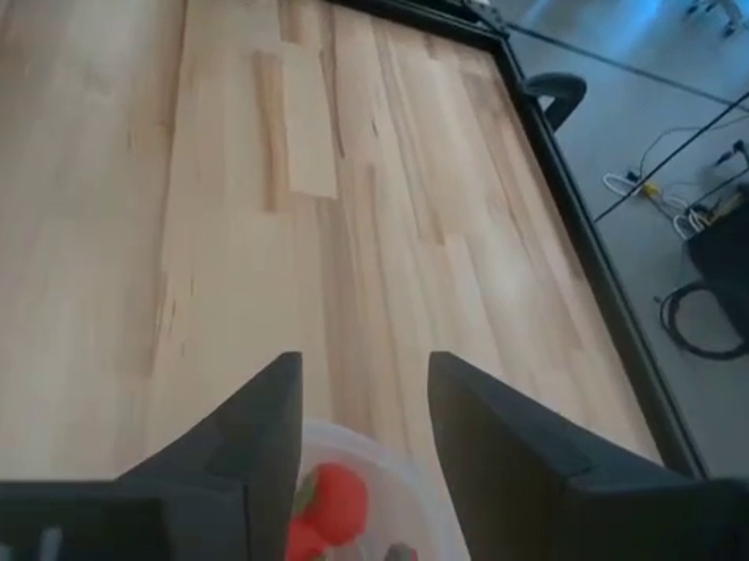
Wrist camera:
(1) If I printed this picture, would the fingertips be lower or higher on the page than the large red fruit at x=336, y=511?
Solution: In the picture, the fingertips appear higher than the large red fruit at x=336, y=511.
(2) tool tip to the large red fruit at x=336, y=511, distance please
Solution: The large red fruit at x=336, y=511 is 177 millimetres away.
